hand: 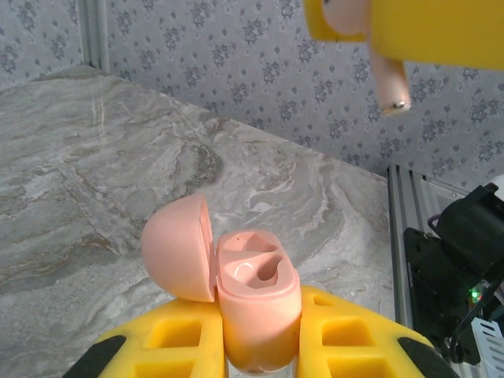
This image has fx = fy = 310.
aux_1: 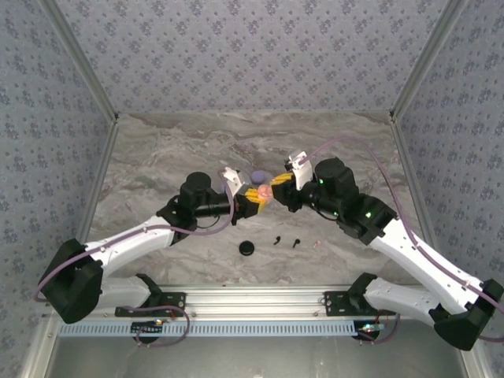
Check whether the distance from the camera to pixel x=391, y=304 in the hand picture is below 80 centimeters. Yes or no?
Yes
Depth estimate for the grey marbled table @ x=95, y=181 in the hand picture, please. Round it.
42 centimeters
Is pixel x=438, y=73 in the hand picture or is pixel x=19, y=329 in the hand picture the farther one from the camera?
Pixel x=438, y=73 in the hand picture
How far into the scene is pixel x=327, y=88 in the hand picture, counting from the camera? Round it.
61 centimeters
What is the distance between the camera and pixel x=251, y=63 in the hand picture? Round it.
63 centimeters
